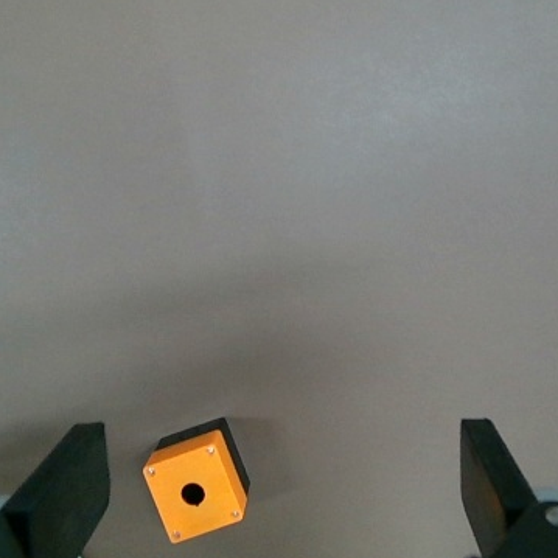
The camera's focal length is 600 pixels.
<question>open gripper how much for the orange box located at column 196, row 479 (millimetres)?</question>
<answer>82 millimetres</answer>
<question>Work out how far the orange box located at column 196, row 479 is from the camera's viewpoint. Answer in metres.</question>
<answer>0.548 metres</answer>
